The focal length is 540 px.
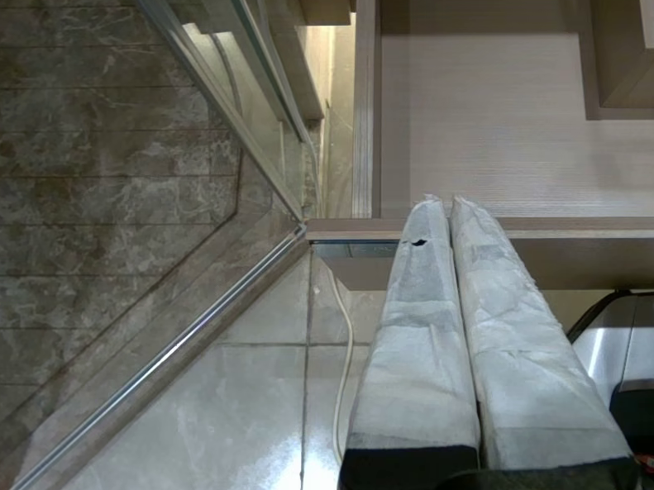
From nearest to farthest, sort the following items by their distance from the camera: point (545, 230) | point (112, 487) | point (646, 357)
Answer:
point (545, 230)
point (646, 357)
point (112, 487)

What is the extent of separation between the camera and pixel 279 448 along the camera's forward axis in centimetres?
72.6

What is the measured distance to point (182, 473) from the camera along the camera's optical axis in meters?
0.73

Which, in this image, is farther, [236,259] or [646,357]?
[236,259]

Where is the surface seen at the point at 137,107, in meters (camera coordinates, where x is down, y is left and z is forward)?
(-0.215, 0.290, 0.878)

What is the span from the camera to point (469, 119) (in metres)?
0.54

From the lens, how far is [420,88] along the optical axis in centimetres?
55.4

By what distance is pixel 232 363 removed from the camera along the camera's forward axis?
764mm

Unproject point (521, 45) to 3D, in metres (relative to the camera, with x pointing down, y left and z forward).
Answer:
(-0.212, -0.204, 0.544)

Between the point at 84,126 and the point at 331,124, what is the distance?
38.2 cm

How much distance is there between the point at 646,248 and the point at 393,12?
0.38 metres

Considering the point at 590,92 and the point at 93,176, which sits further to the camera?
the point at 93,176

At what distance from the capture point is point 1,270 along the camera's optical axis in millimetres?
830

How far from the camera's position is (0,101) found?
910 mm

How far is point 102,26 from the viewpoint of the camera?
926mm

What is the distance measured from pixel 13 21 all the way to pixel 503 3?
0.81 metres

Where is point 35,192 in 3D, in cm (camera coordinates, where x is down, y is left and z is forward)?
(-7.9, 42.7, 85.9)

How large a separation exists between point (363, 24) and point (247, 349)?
0.47 meters

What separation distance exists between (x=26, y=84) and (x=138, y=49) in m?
0.18

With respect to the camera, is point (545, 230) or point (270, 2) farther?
point (270, 2)

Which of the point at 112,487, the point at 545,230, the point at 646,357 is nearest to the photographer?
the point at 545,230

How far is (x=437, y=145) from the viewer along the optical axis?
1.764ft

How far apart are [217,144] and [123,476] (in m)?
0.48
